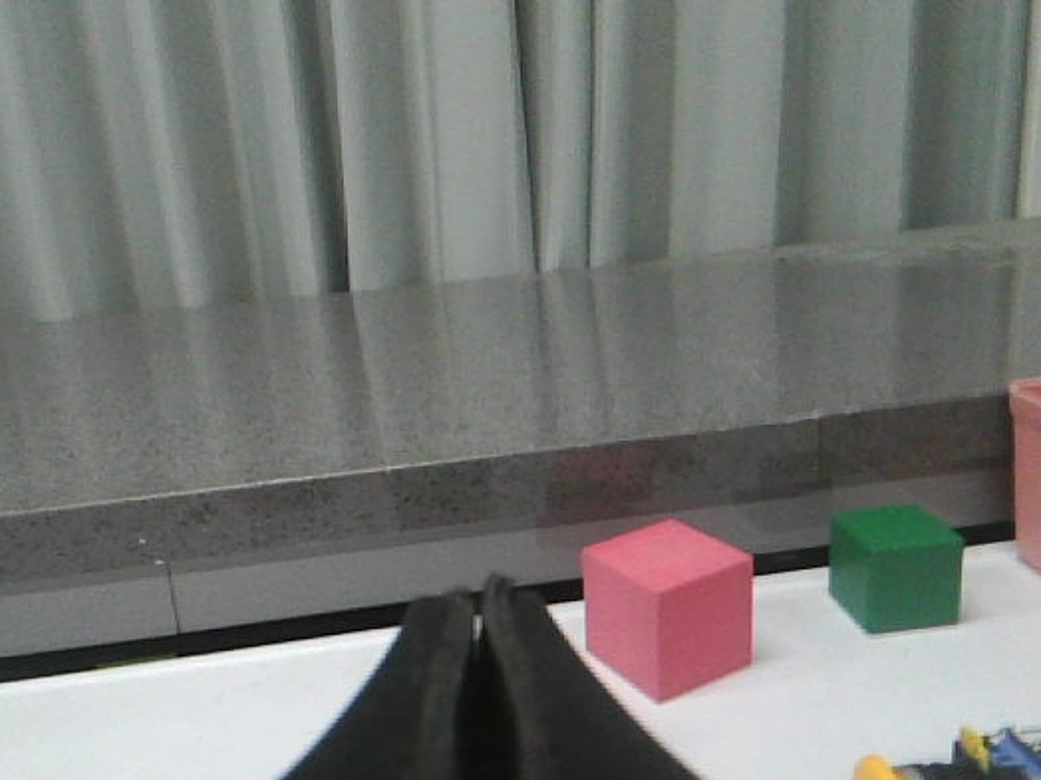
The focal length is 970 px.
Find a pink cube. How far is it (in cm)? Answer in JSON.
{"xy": [664, 586], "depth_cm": 45.5}
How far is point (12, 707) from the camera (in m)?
0.514
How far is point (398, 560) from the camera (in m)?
0.555
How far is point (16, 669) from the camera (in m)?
0.552
